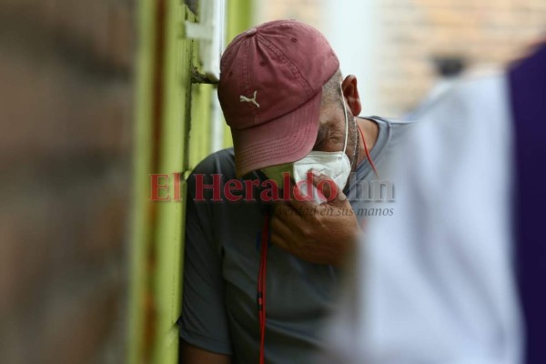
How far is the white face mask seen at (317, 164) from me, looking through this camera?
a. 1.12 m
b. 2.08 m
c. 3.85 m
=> b
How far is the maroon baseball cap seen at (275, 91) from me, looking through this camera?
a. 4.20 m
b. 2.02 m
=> b
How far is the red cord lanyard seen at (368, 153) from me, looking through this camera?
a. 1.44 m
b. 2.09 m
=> b
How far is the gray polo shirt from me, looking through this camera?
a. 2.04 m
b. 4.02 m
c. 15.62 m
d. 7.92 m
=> a
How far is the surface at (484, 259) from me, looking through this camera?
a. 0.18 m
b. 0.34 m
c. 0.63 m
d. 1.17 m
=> d
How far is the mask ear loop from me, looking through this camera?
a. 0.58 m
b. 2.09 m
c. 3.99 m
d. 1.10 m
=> b
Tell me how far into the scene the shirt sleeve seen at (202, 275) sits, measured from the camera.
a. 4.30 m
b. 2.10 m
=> b
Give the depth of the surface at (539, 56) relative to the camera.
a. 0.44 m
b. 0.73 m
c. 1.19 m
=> c
